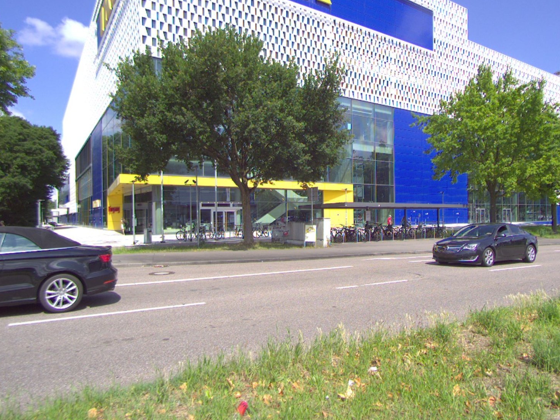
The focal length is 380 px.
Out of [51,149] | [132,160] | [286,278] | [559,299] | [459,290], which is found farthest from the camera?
[51,149]

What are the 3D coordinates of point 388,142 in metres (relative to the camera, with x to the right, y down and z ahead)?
(14.24, -8.49, 50.23)

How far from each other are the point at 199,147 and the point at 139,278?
10744 mm

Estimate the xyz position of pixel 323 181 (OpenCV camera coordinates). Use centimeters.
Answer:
(495, -317, 4374)

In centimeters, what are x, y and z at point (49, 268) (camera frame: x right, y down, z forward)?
(-373, 91, 599)

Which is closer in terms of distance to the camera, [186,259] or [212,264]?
[212,264]

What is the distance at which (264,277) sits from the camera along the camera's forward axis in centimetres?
900

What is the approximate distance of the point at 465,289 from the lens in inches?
286

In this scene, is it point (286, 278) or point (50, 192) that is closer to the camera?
point (286, 278)

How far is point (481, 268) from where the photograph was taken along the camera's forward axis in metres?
10.6

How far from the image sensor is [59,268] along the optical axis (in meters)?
6.13

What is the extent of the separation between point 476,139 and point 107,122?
30.3 meters

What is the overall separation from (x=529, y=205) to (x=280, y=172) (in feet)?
222

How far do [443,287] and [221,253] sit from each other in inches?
369

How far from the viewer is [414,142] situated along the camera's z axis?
5293 cm

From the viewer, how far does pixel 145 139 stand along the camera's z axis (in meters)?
16.0

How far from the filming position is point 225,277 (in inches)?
355

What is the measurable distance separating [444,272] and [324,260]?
435cm

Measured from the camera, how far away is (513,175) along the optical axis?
104ft

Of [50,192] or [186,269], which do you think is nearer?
[186,269]

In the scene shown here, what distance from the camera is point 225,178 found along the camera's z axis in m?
36.9

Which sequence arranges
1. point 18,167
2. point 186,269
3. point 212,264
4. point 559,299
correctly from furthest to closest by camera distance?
point 18,167
point 212,264
point 186,269
point 559,299

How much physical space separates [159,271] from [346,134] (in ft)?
42.9
